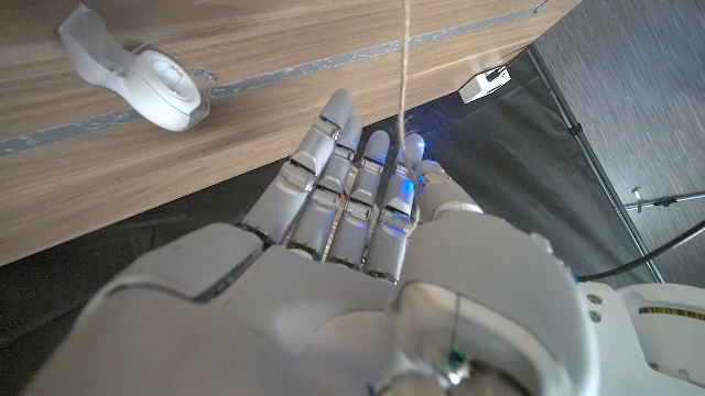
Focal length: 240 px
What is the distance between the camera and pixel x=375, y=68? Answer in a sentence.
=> Looking through the camera, pixel x=375, y=68 is about 386 millimetres away.
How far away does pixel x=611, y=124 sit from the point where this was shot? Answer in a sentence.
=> Along the camera's viewing axis, pixel x=611, y=124 is 1553 millimetres out.
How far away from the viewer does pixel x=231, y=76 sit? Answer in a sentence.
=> The camera sees pixel x=231, y=76 at a depth of 254 millimetres.
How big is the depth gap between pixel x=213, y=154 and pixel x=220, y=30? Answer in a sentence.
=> The extra depth of pixel x=213, y=154 over pixel x=220, y=30 is 173 millimetres.
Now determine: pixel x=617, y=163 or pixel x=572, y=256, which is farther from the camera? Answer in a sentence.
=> In this photo, of pixel x=617, y=163 and pixel x=572, y=256, the more distant one is pixel x=617, y=163.
